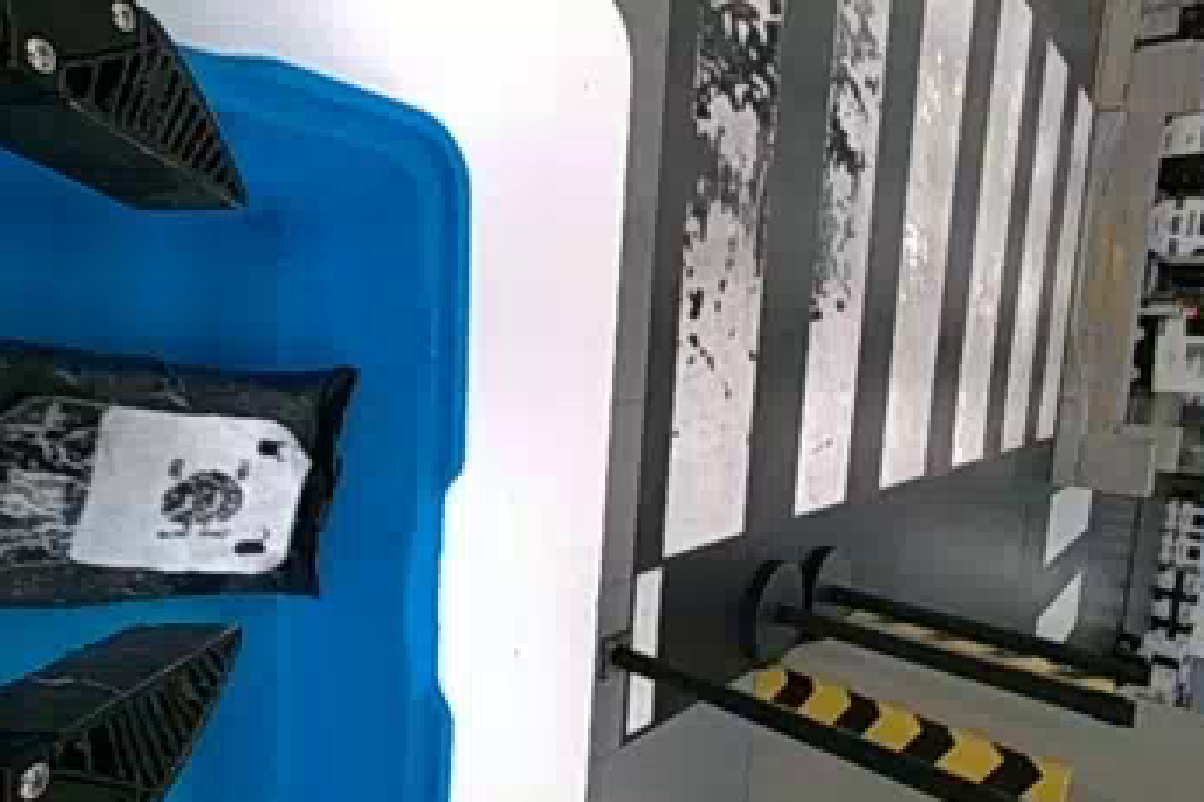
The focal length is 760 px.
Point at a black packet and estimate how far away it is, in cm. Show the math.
Position in the image: (124, 485)
Endpoints: (80, 604), (117, 358)
Size in the image = √((117 − 80)² + (604 − 358)²) = 249 px
Real size ≈ 7.4 cm
Depth = focal length × real size ÷ size in the image = 760 × 7.4 ÷ 249 = 22.6 cm
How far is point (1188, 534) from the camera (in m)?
7.650
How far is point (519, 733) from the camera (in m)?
0.409
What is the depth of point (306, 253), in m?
0.274
